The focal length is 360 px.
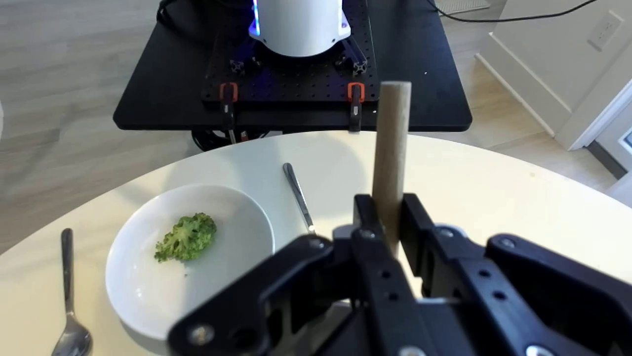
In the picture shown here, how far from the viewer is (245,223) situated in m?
0.446

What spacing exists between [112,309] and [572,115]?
69.23 inches

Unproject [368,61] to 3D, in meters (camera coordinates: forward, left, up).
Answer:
(0.677, -0.092, 0.220)

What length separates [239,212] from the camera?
44.8cm

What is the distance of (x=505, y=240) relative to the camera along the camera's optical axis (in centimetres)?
12.1

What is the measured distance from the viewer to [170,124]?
1.974 ft

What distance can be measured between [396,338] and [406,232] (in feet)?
0.273

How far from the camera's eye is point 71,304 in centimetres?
40.9

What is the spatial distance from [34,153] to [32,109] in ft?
0.972

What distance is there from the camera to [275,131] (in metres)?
0.647

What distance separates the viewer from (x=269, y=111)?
0.614 metres

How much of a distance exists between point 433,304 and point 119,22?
2.517m

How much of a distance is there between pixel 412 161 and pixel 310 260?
44.7cm

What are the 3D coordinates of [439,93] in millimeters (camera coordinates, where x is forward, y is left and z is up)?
(642, -214, 151)

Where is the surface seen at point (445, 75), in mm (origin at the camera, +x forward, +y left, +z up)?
(669, -234, 190)

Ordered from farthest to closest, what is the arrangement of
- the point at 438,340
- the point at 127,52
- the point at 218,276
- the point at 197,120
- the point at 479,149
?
the point at 127,52 > the point at 197,120 > the point at 479,149 > the point at 218,276 > the point at 438,340

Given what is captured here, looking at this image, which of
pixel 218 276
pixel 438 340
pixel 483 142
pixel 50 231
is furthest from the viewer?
pixel 483 142

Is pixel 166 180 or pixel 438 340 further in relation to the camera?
pixel 166 180

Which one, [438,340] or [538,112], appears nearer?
[438,340]

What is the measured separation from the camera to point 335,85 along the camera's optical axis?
637mm

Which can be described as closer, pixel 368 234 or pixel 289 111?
pixel 368 234

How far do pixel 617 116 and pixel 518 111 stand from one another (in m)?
0.374

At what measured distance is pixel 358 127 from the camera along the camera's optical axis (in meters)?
0.562
